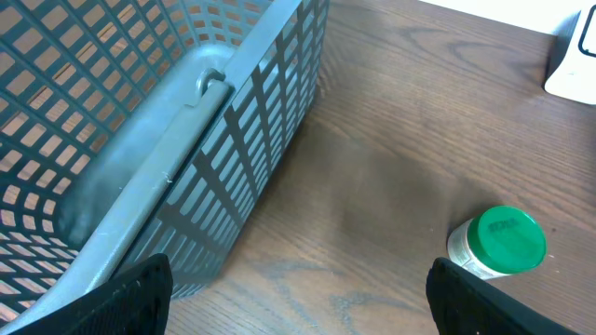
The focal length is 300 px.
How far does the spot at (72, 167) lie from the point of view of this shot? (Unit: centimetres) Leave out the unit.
39.0
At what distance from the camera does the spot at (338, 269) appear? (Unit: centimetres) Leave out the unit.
37.4
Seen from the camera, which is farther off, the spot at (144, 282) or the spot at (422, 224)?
spot at (422, 224)
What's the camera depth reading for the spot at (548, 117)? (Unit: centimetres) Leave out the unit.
44.9
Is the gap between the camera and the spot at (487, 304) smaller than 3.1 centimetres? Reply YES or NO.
NO.
